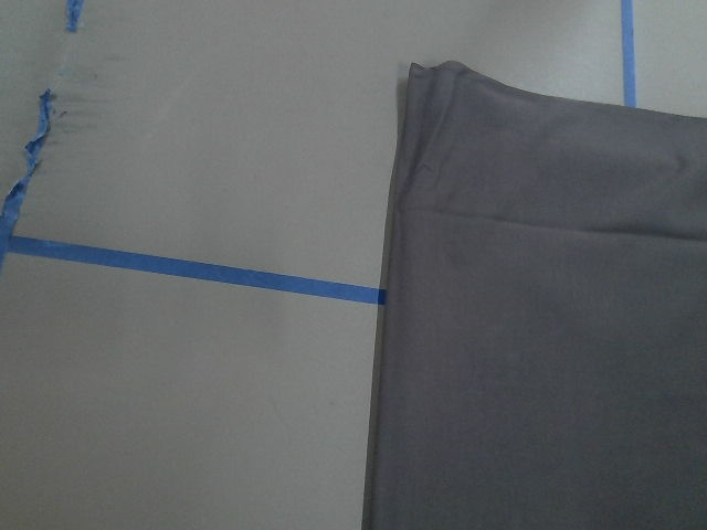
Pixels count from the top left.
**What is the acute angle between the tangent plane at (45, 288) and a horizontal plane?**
about 0°

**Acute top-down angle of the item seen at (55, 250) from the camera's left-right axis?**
about 7°

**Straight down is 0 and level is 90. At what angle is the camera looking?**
about 17°

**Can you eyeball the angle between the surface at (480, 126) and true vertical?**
about 89°

